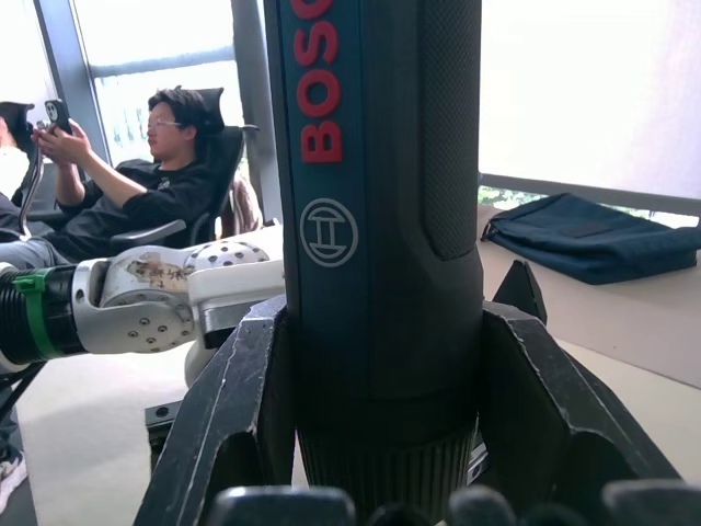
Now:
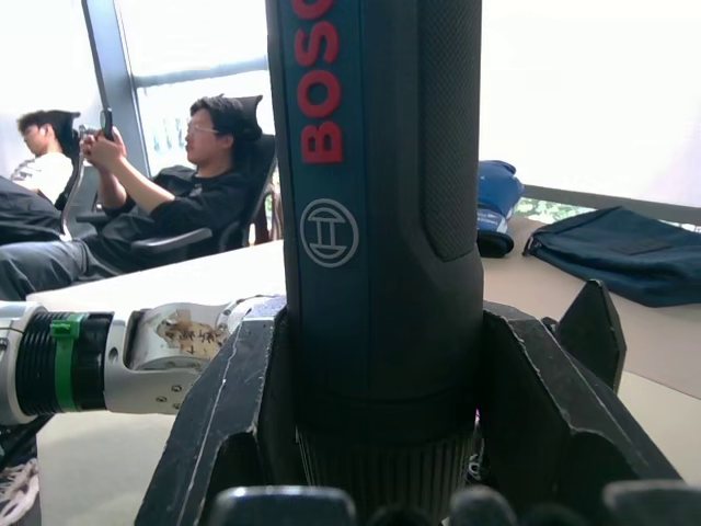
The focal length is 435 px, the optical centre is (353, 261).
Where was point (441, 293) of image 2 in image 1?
on the gripper
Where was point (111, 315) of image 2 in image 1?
moved
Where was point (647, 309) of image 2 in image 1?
[589, 286]
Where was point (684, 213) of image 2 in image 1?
[623, 197]
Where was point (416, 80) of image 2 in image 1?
on the gripper
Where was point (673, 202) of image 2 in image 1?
[617, 188]
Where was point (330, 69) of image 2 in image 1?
on the gripper
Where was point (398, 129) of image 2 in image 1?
on the gripper
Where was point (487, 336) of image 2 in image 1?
on the gripper
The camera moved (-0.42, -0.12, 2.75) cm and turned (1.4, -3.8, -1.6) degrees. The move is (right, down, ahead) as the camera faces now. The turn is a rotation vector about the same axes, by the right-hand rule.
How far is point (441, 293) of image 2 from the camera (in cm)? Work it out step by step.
In image 1: it moves with the camera, so can't triangulate
Depth by eye: about 7.0 cm
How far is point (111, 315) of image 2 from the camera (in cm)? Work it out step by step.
In image 1: it moved, so can't triangulate
Depth by eye: about 25.2 cm
